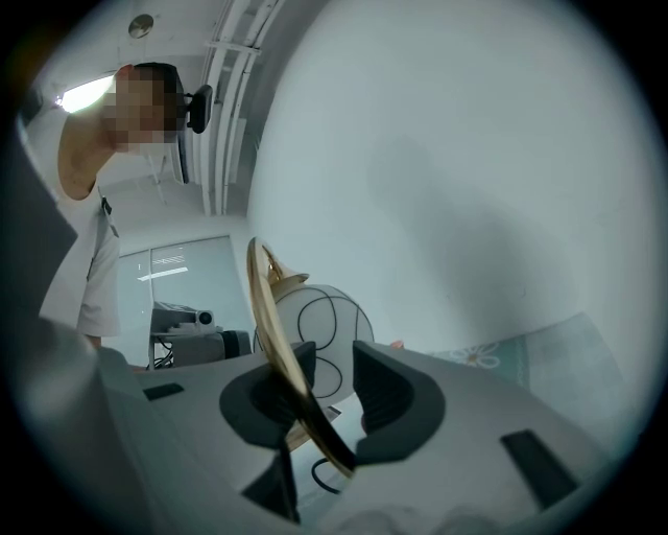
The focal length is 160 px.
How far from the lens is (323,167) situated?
2.172ft

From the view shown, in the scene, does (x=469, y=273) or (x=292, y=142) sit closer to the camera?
(x=469, y=273)

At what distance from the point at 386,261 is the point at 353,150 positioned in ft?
1.42

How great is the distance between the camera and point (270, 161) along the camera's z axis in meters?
1.13

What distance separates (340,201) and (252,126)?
6.041 feet

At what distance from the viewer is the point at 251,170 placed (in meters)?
1.92

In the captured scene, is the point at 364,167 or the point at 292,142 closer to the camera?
the point at 364,167

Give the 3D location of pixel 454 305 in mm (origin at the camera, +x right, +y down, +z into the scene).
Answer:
(328, 116, 363)

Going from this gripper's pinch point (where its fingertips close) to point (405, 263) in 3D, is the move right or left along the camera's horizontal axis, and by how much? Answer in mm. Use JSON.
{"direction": "right", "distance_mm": 226}

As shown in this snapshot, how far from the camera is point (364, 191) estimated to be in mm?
525

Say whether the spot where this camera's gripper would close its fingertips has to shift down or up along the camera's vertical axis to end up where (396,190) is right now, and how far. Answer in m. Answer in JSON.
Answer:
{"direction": "up", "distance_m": 0.274}

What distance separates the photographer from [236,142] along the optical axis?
1286 mm

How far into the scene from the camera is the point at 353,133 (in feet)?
1.64

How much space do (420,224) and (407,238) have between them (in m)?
0.06

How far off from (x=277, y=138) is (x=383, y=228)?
1144 millimetres

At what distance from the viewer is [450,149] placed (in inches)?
11.53

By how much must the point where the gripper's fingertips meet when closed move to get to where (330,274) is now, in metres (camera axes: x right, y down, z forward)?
(-0.014, 0.000, 0.659)

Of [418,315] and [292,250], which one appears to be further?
[292,250]

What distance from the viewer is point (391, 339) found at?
1.785ft

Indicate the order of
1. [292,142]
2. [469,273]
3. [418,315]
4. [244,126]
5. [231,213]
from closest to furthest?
[469,273], [418,315], [292,142], [244,126], [231,213]

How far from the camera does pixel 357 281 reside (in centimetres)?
63.4

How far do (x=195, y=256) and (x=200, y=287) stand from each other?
0.42 metres

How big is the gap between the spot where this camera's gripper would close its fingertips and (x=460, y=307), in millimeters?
430

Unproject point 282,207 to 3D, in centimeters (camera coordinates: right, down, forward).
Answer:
(-37.3, -39.9, 106.1)

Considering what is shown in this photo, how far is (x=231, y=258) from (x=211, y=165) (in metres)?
1.16

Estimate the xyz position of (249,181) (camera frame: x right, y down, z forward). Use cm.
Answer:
(-127.6, -123.9, 206.1)

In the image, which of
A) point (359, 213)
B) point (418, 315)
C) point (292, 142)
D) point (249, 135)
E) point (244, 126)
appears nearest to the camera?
point (418, 315)
